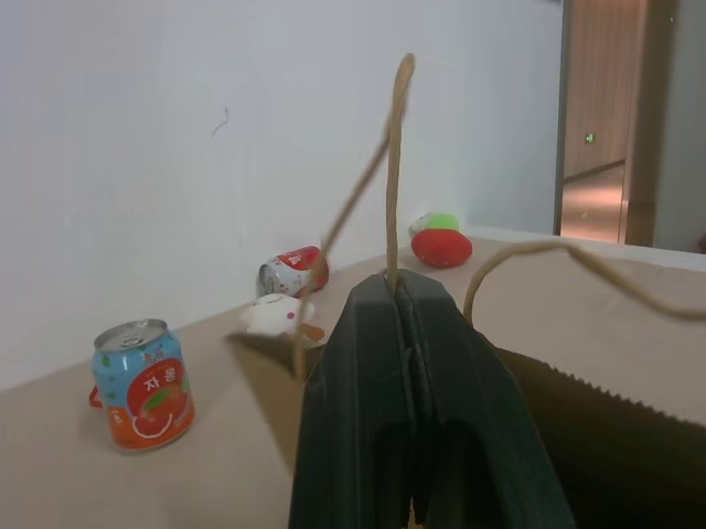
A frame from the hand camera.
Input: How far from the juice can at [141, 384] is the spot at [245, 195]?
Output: 35.9 cm
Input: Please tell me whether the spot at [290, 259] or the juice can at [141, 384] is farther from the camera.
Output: The spot at [290, 259]
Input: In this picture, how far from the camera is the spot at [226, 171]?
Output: 60.4 cm
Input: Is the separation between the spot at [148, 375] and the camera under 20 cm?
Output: No
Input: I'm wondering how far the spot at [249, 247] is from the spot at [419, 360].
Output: 59.5 cm
